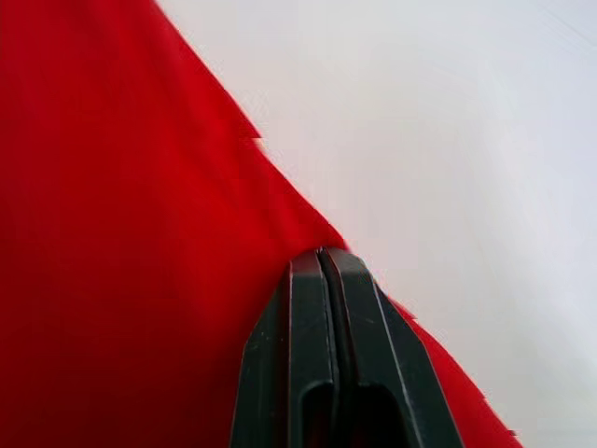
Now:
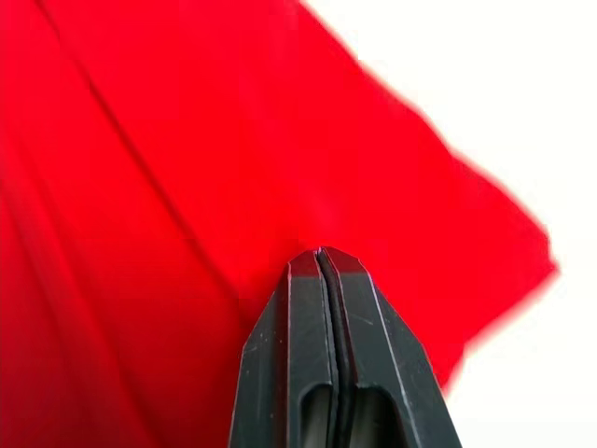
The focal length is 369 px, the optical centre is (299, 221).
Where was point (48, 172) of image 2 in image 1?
out of view
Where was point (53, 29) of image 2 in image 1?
out of view
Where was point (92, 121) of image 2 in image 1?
out of view
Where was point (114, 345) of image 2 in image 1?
out of view
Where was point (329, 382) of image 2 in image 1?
on the gripper
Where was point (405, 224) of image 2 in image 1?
hidden
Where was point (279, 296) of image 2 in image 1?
on the gripper
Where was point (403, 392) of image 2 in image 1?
on the gripper
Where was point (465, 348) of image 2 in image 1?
out of view
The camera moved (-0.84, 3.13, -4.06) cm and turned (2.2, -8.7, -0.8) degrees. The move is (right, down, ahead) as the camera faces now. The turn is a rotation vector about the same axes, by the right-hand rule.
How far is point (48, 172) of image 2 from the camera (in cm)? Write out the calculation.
Same point in image 1: out of view, so can't triangulate
Estimated depth ≈ 10.3 cm
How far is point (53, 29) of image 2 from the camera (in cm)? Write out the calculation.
Same point in image 1: out of view, so can't triangulate
Estimated depth ≈ 12.5 cm
